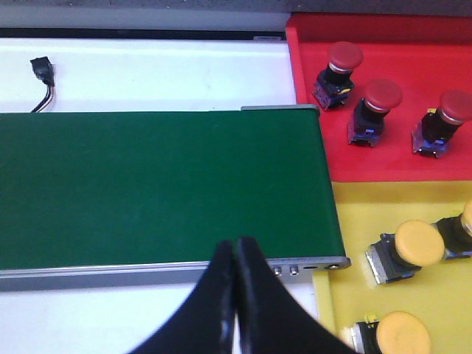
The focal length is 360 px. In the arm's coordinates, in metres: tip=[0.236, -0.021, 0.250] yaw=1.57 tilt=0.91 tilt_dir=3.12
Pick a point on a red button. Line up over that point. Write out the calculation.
Red button: pixel (344, 54)
Going straight down, the gripper lands at: (237, 349)
Gap right in the image ≈ 0.119 m
Gap up in the image ≈ 0.274 m
Image right, in the arm's axes = (cos(yaw), sin(yaw)) = (cos(1.57), sin(1.57)) = (0.001, 1.000)
Image up, in the arm's axes = (-sin(yaw), cos(yaw)) = (-1.000, 0.001)
Move = gap right * image right + gap up * image up = 0.119 * (0.001, 1.000) + 0.274 * (-1.000, 0.001) = (-0.274, 0.119) m
Goal = tip + move = (0.236, -0.021) + (-0.274, 0.119) = (-0.038, 0.098) m
Length of the move = sqrt((-0.274)^2 + 0.119^2) = 0.299 m
Already lined up (within 0.02 m)? 0.299 >= 0.02, so no
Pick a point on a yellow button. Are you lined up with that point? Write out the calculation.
Yellow button: pixel (402, 335)
Going straight down, the gripper lands at: (237, 349)
Gap right in the image ≈ 0.116 m
Gap up in the image ≈ 0.001 m
Image right, in the arm's axes = (cos(yaw), sin(yaw)) = (cos(1.57), sin(1.57)) = (0.001, 1.000)
Image up, in the arm's axes = (-sin(yaw), cos(yaw)) = (-1.000, 0.001)
Move = gap right * image right + gap up * image up = 0.116 * (0.001, 1.000) + 0.001 * (-1.000, 0.001) = (-0.001, 0.116) m
Goal = tip + move = (0.236, -0.021) + (-0.001, 0.116) = (0.235, 0.095) m
Length of the move = sqrt((-0.001)^2 + 0.116^2) = 0.116 m
Lined up (within 0.02 m)? 0.116 >= 0.02, so no
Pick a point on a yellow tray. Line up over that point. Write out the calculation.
Yellow tray: pixel (372, 208)
Going straight down, the gripper lands at: (237, 349)
Gap right in the image ≈ 0.146 m
Gap up in the image ≈ 0.132 m
Image right, in the arm's axes = (cos(yaw), sin(yaw)) = (cos(1.57), sin(1.57)) = (0.001, 1.000)
Image up, in the arm's axes = (-sin(yaw), cos(yaw)) = (-1.000, 0.001)
Move = gap right * image right + gap up * image up = 0.146 * (0.001, 1.000) + 0.132 * (-1.000, 0.001) = (-0.132, 0.146) m
Goal = tip + move = (0.236, -0.021) + (-0.132, 0.146) = (0.104, 0.125) m
Length of the move = sqrt((-0.132)^2 + 0.146^2) = 0.197 m
Already lined up (within 0.02 m)? 0.197 >= 0.02, so no
